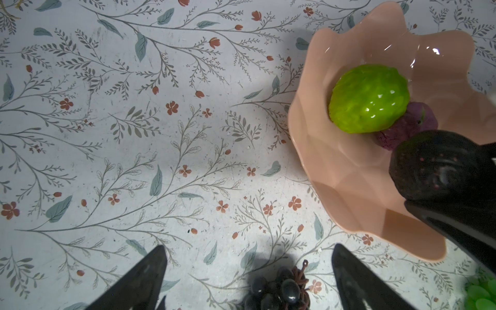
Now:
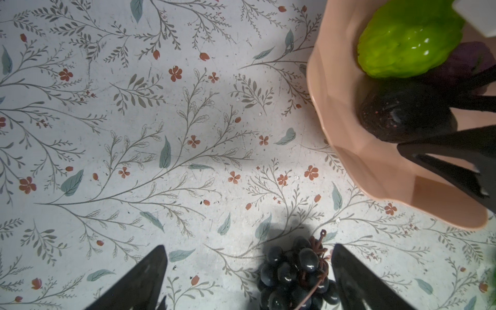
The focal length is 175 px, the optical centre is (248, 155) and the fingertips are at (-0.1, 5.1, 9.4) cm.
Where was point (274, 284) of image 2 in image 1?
out of view
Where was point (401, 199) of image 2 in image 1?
[373, 232]
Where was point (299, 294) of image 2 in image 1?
out of view
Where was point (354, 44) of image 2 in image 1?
[327, 95]
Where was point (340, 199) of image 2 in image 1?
[322, 229]
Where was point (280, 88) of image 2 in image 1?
[267, 125]
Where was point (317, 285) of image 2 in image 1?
out of view
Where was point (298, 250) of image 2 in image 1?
[281, 281]
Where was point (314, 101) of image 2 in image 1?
[293, 140]
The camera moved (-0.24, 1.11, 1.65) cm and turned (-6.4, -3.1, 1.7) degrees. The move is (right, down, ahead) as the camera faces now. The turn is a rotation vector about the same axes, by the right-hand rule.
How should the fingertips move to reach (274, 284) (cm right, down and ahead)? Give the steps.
In image 1: out of view, so can't triangulate
Estimated depth ≈ 17.0 cm
Right of the camera ≈ 2.6 cm
Down from the camera ≈ 11.8 cm
From the fingertips = (right, down, depth) - fingertips = (2.6, 11.8, 17.0) - (-0.1, 5.1, 9.4) = (2.7, 6.7, 7.6) cm
Is that point where the fingertips would close? no
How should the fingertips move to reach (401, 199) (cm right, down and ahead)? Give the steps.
In image 1: (373, 232)
Lens distortion: small
With the camera's turn undone = (373, 232) rotated by (6.4, 3.1, -1.7) degrees = (384, 208)
Parallax in x = 384 - 401 = -17 px
Pixels from centre = 384 - 248 = 136 px
Depth = (focal length · move right - pixels from centre · move ahead) / parallax = (175 · (-0.24) - 136 · 1.65) / (-17) = (-42 - 224.4) / (-17) = -266.4 / (-17) = 15.7 cm
Right of the camera ≈ 13.8 cm
Down from the camera ≈ 3.7 cm
From the fingertips = (right, down, depth) - fingertips = (13.8, 3.7, 15.7) - (-0.1, 5.1, 9.4) = (13.9, -1.4, 6.3) cm
Is that point where the fingertips would close? no
